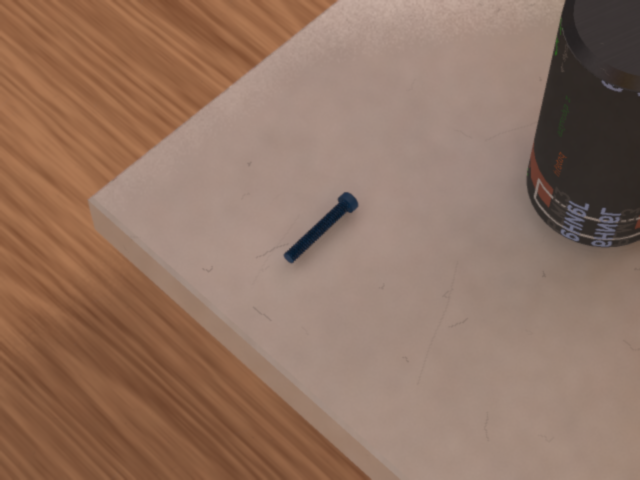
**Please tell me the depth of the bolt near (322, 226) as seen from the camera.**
About 65.7 cm.

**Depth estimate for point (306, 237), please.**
Its depth is about 65.3 cm.

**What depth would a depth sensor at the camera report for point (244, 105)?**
Roughly 69.9 cm.

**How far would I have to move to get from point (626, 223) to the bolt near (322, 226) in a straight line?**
About 13.3 cm, straight-line.

